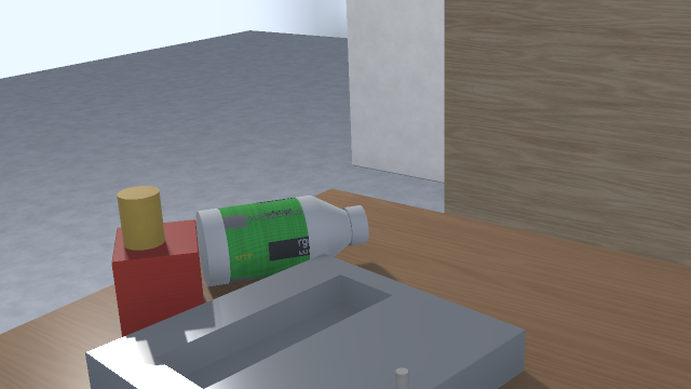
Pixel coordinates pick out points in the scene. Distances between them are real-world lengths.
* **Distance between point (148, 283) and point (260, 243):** 3.8 in
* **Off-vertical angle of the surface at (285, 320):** 1°
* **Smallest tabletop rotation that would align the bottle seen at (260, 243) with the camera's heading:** 73°
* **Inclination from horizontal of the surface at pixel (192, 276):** 90°
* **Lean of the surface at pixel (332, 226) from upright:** 23°
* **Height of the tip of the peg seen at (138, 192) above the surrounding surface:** 1.4 in
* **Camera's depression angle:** 19°
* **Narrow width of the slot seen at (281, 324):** 1.9 in
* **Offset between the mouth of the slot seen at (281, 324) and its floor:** 0.8 in
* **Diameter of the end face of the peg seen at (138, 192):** 1.1 in
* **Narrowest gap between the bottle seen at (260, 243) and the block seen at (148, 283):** 0.2 in
